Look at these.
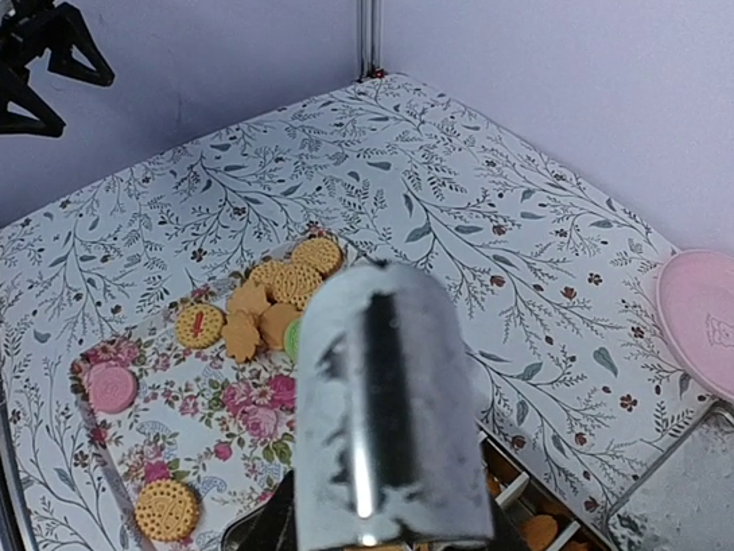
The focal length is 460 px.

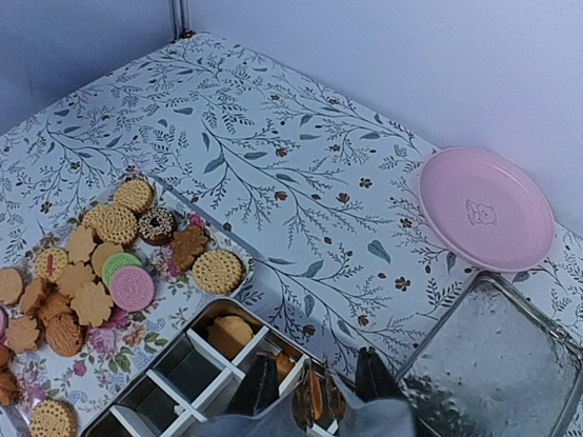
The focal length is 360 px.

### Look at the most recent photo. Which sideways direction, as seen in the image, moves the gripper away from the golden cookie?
right

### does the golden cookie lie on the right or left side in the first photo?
left

